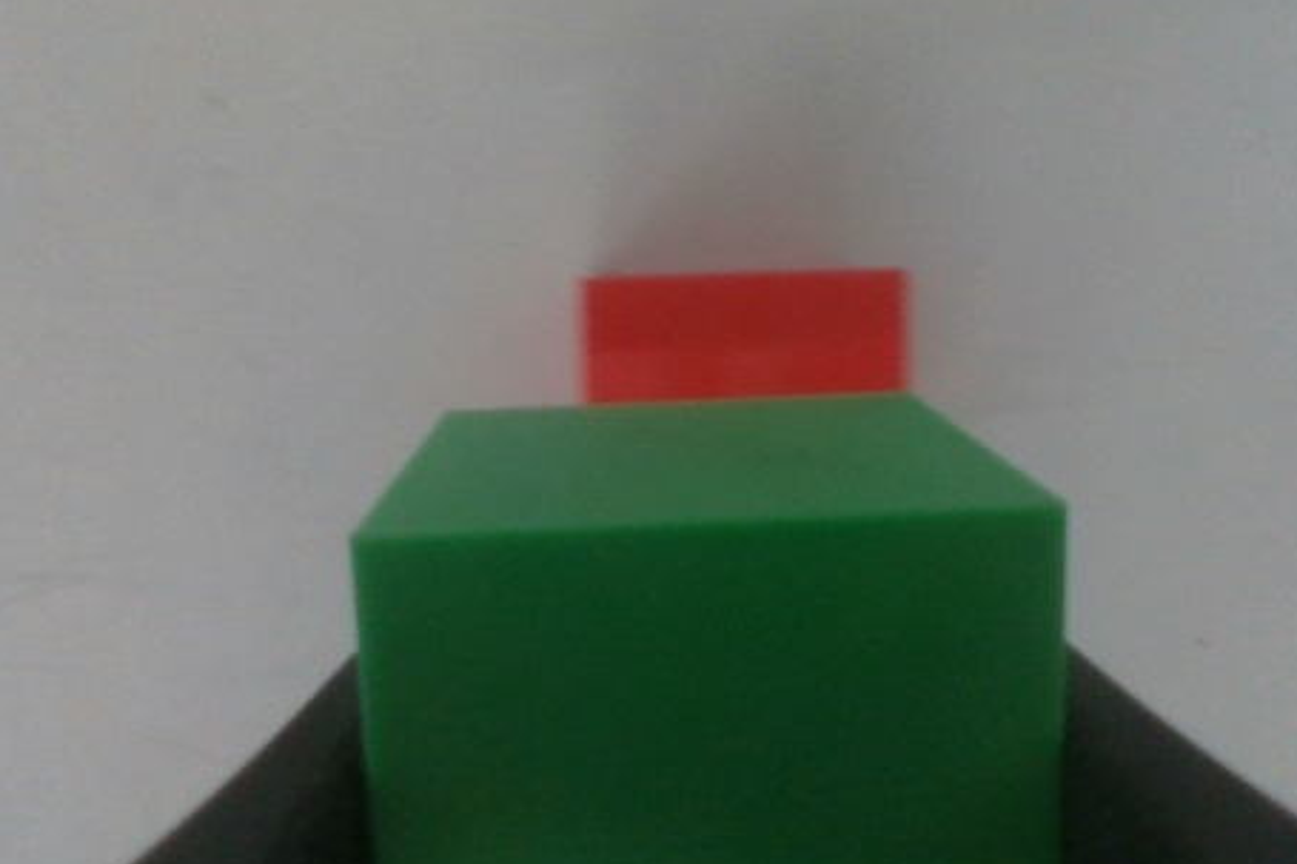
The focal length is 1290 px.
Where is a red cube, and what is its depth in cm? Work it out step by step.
Location: (748, 337)
Opposite edges: (578, 340), (906, 331)
Apparent size = sqrt((906 - 578)^2 + (340 - 331)^2) = 328 px
Physical size ≈ 6.2 cm
Depth = focal length * physical size / apparent size = 1290 * 6.2 / 328 = 24.4 cm
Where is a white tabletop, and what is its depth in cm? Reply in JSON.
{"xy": [112, 240], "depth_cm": 23.9}
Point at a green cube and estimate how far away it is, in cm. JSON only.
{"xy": [714, 657], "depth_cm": 10.3}
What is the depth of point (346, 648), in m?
0.248
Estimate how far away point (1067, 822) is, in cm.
10.0
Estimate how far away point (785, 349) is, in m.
0.239
